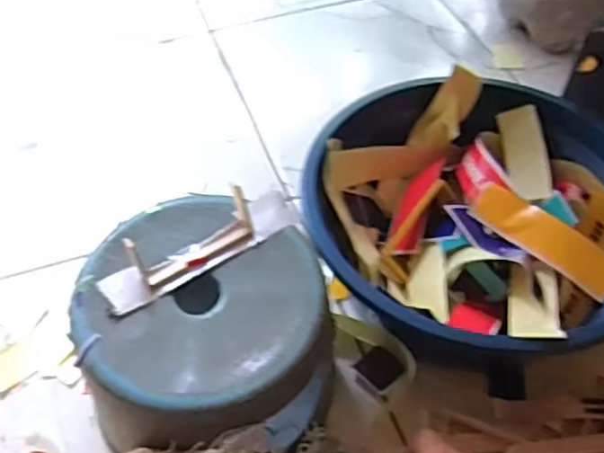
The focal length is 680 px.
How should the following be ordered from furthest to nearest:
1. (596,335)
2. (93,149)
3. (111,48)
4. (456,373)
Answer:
(111,48)
(93,149)
(456,373)
(596,335)

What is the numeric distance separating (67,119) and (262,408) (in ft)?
2.003

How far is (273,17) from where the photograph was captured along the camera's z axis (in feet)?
3.651

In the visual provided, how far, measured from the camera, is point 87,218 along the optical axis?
968 mm

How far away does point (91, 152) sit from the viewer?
963mm

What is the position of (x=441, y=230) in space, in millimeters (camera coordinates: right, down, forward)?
(153, 4, 760)

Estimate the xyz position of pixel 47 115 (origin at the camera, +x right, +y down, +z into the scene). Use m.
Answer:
(-0.381, -0.166, 0.979)

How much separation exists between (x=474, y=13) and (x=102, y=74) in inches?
23.98

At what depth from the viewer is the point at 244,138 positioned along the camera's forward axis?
925mm

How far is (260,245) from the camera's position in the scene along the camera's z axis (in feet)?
2.037

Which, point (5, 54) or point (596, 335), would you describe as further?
point (5, 54)

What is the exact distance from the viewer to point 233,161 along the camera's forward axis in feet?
2.980

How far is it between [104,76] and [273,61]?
0.871 ft

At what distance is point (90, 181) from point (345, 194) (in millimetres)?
411

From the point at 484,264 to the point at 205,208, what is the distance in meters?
0.288

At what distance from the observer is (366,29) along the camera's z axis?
110.6cm

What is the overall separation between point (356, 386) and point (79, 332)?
0.297 metres

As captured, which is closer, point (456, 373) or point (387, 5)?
point (456, 373)

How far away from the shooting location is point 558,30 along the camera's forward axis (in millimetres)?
1020

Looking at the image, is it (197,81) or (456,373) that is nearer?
(456,373)

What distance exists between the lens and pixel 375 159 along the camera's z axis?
30.85 inches

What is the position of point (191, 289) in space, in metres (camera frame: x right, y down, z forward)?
(-0.098, 0.056, 0.598)

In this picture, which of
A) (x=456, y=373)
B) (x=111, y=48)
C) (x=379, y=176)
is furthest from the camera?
(x=111, y=48)
